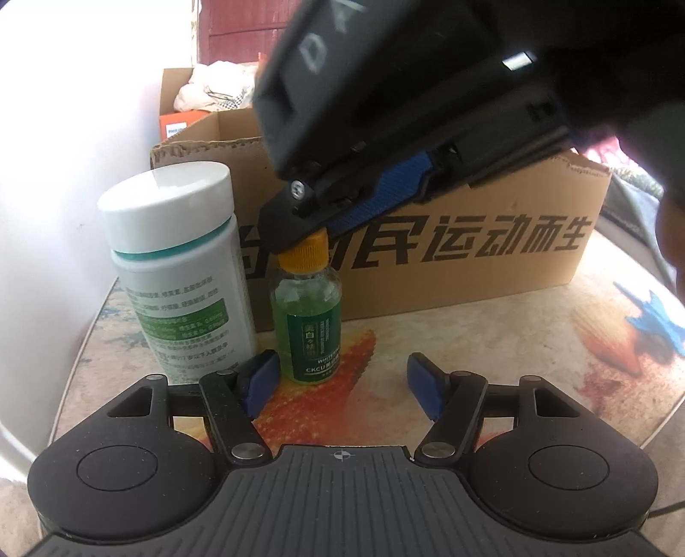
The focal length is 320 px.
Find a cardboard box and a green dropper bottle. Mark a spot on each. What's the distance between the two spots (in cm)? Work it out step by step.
Cardboard box: at (470, 240), depth ≈ 17.9 cm
Green dropper bottle: at (307, 317), depth ≈ 12.6 cm
Gap in the image plane ≈ 9.7 cm
Depth gap = 17.9 − 12.6 = 5.3 cm
Straight-line distance = √(gap in the image plane² + depth gap²) = √(9.7² + 5.3²) = 11.1 cm
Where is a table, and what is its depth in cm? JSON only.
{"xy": [513, 343], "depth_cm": 18.2}
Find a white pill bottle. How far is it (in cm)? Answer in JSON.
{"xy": [180, 274], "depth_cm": 9.1}
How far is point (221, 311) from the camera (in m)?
0.105
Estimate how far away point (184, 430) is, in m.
0.126
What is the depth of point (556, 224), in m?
0.188
